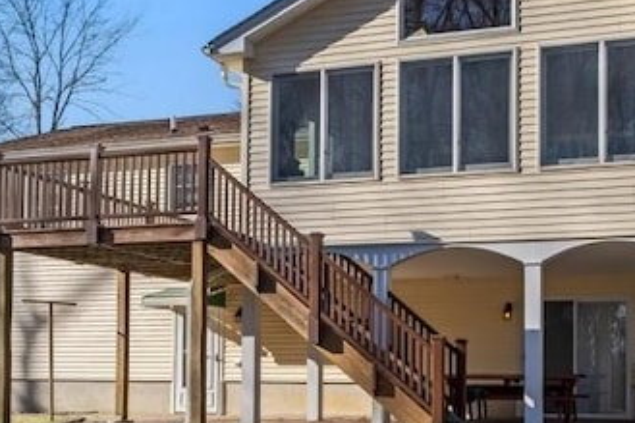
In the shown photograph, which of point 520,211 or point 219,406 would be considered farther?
point 219,406

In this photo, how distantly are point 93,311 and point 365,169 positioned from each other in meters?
6.78

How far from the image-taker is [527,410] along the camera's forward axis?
12422mm

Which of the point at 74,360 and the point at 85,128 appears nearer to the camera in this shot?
the point at 74,360

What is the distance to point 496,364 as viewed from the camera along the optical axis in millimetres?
15902

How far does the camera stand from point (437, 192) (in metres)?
13.1

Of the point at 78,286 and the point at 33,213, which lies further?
the point at 78,286

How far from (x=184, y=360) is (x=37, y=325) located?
2.91 metres

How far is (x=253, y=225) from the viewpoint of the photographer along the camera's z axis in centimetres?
1263

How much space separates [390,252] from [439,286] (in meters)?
3.15

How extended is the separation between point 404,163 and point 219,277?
3.35 m

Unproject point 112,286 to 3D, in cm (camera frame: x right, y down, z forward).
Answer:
(-341, 125, 1813)

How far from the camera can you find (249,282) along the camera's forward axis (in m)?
12.3

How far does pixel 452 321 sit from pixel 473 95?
14.2ft

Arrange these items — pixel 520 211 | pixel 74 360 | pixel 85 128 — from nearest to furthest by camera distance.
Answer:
1. pixel 520 211
2. pixel 74 360
3. pixel 85 128

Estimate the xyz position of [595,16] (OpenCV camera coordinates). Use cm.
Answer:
(324, -228, 1253)

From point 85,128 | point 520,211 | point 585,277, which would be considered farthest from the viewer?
point 85,128

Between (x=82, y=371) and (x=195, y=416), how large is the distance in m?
6.55

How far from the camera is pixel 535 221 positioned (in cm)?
1263

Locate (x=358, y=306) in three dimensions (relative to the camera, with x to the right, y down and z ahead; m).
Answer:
(0.45, 1.04, 11.95)

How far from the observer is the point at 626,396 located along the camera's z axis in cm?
1540

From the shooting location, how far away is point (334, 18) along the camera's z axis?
13.9 m

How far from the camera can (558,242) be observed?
12.5m
